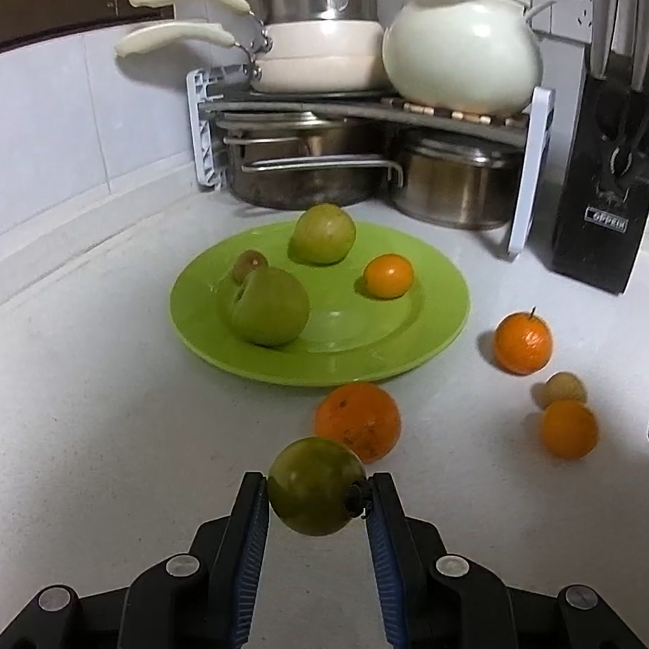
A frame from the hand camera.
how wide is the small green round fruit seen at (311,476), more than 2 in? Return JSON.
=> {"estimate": false}
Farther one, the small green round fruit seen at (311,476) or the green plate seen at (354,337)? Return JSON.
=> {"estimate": "green plate"}
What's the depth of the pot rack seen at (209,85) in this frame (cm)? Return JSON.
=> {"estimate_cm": 43.2}
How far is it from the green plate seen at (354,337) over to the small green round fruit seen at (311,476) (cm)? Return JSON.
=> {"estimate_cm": 18.6}
